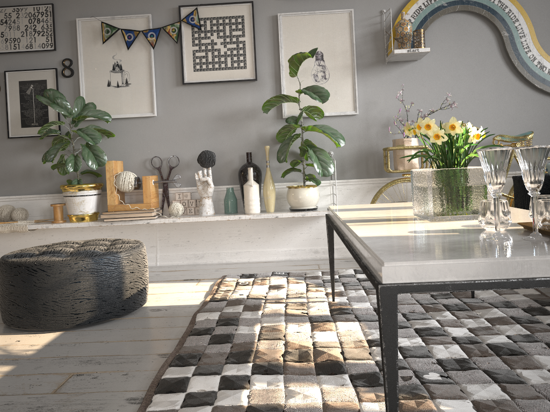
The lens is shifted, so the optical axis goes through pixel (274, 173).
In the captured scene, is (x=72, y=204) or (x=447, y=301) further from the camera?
(x=72, y=204)

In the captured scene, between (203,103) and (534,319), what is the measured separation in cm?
263

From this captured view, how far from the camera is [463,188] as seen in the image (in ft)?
5.05

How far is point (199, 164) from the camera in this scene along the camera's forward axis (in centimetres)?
370

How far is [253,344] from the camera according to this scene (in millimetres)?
1860

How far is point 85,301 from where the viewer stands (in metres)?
2.22

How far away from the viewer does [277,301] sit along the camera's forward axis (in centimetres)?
246

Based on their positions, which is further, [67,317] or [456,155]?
[67,317]

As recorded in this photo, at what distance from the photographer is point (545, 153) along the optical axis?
3.68 ft

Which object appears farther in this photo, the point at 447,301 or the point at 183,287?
the point at 183,287

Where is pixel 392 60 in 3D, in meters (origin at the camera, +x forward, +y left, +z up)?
(3.61, -0.89, 0.86)

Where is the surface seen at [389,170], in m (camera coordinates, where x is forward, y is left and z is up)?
(3.40, -0.82, 0.02)

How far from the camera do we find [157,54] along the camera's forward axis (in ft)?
12.1

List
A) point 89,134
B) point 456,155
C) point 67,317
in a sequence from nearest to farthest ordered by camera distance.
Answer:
point 456,155
point 67,317
point 89,134

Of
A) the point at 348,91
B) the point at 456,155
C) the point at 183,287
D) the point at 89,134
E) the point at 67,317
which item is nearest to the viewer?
the point at 456,155

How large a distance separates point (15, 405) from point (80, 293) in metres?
0.73

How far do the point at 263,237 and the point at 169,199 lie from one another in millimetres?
791

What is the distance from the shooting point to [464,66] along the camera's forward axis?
362 centimetres

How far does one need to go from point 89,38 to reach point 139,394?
2958 millimetres

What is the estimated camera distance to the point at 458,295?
2.43 m

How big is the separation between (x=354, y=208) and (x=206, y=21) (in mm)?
2172

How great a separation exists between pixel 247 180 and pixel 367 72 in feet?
4.07

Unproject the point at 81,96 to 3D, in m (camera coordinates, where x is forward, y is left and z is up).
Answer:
(3.47, 1.41, 0.56)
